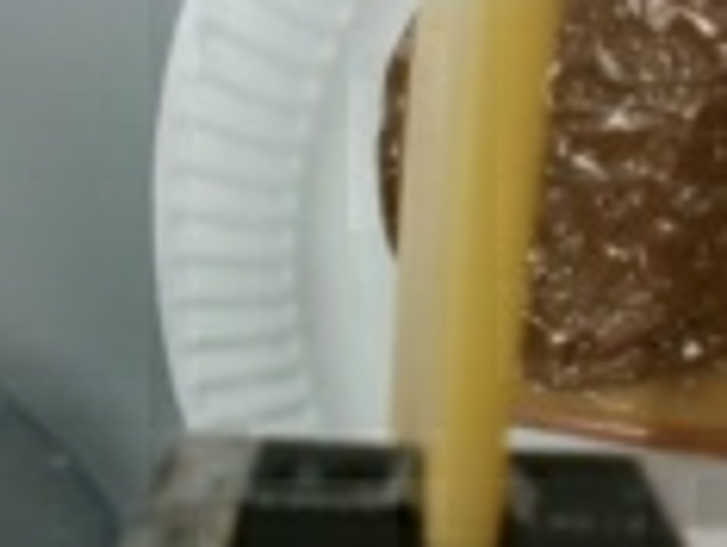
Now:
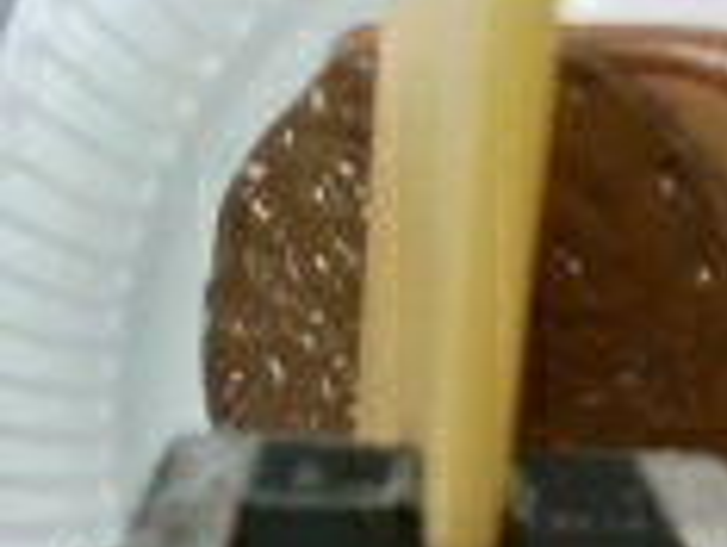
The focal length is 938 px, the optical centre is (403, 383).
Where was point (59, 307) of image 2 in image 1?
[242, 193]
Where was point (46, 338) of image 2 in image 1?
[233, 221]
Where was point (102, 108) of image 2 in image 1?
[272, 16]
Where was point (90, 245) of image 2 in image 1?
[265, 135]
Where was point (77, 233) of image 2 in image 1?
[254, 126]
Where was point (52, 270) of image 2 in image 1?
[235, 161]
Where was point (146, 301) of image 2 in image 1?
[313, 177]
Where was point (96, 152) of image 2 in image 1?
[268, 54]
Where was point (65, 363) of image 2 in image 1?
[250, 240]
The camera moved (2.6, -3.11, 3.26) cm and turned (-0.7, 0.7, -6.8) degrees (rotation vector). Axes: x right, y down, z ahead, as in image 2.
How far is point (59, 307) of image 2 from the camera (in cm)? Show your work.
Match in image 1: (242, 193)
Lens distortion: small
Corrected for the turn = (242, 193) rotated by (0.7, -0.7, 6.8) degrees = (254, 162)
Disparity in x = 254 − 59 = 195 px
Pixels from centre = 254 − 403 = -149 px
Depth = (focal length × move right − pixels from centre × move ahead) ÷ disparity = (938 × 2.6 − (-149) × 3.26) ÷ 195 = (2438.8 − (-485.74)) ÷ 195 = 2924.54 ÷ 195 = 15.0 cm
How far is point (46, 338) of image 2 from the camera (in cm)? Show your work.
Match in image 1: (233, 221)
Lens distortion: small
Corrected for the turn = (233, 221) rotated by (0.7, -0.7, 6.8) degrees = (242, 189)
Disparity in x = 242 − 46 = 196 px
Pixels from centre = 242 − 403 = -161 px
Depth = (focal length × move right − pixels from centre × move ahead) ÷ disparity = (938 × 2.6 − (-161) × 3.26) ÷ 196 = (2438.8 − (-524.86)) ÷ 196 = 2963.66 ÷ 196 = 15.1 cm
